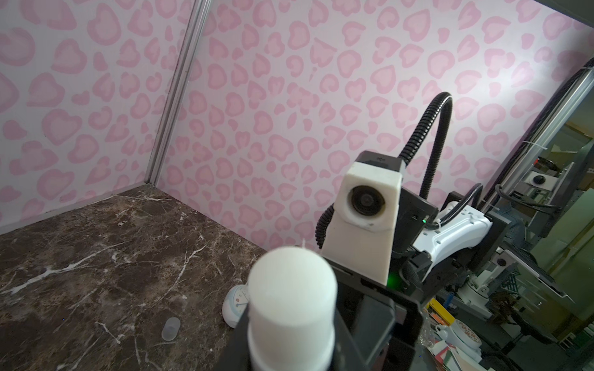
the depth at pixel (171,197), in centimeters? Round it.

73 cm.

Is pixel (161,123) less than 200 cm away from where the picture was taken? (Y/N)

Y.

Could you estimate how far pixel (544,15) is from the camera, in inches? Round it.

23 in.

